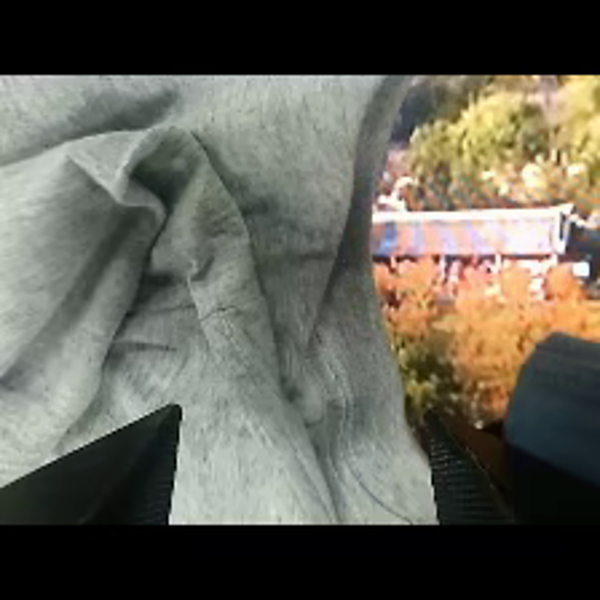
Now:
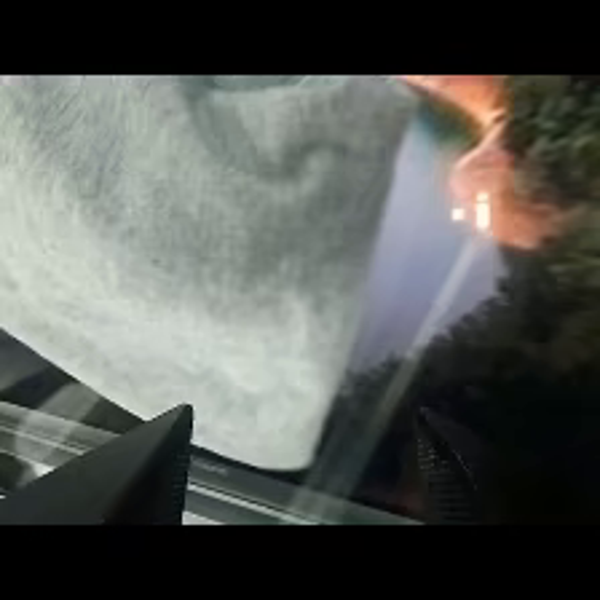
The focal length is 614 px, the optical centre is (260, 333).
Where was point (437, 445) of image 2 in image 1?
on the gripper
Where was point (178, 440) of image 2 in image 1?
on the gripper
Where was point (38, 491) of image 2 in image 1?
on the gripper
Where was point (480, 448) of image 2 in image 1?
on the gripper
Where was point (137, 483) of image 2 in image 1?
on the gripper
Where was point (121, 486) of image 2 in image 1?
on the gripper
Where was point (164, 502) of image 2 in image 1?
on the gripper
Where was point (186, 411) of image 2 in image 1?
on the gripper
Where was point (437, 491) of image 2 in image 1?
on the gripper
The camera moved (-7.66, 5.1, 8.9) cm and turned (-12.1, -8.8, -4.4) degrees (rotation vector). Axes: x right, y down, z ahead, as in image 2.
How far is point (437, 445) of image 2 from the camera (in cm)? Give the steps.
Same point in image 1: it moves with the camera, so can't triangulate
Depth ~ 14.3 cm
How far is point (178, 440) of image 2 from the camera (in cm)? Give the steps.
Same point in image 1: it moves with the camera, so can't triangulate
Depth ~ 15.0 cm
